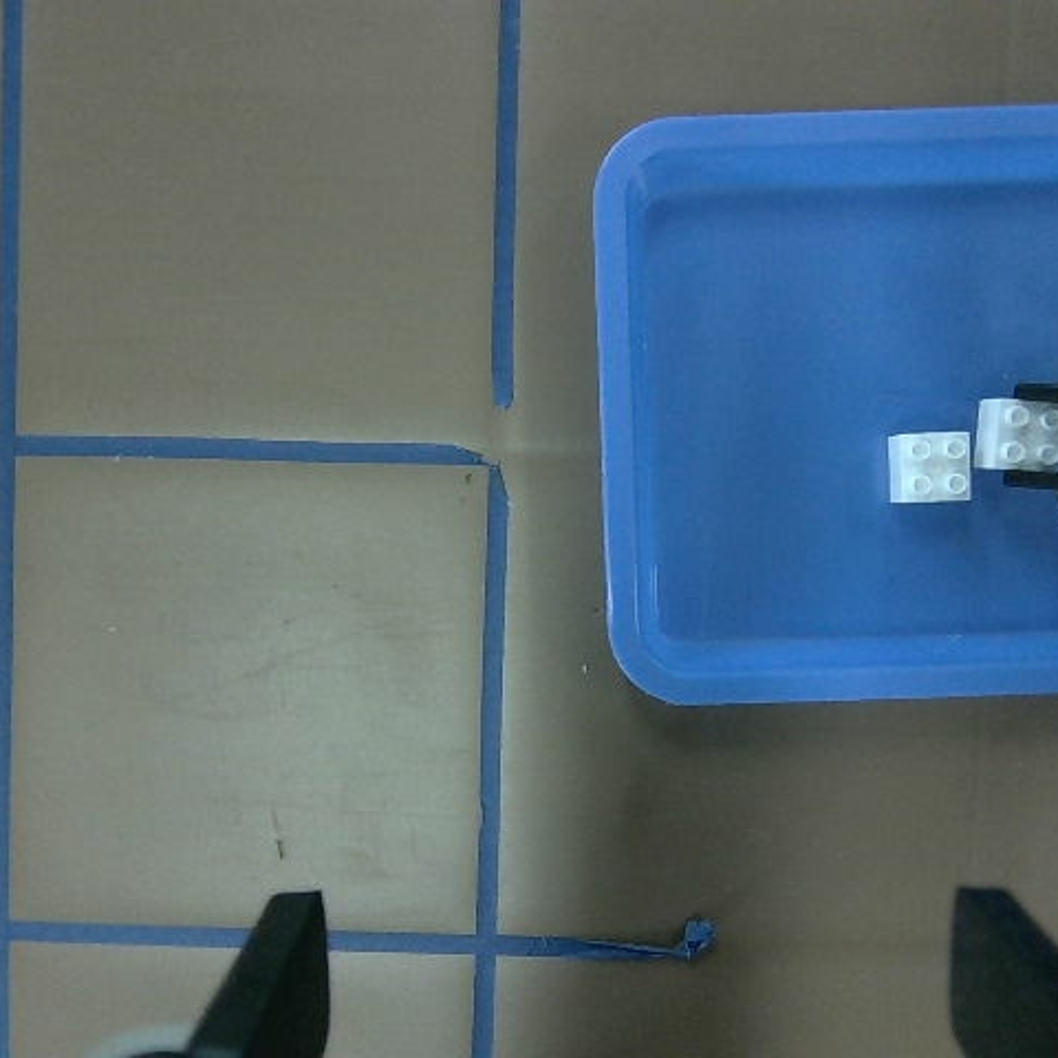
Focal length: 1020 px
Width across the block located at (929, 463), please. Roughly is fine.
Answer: Looks like 0.04 meters.
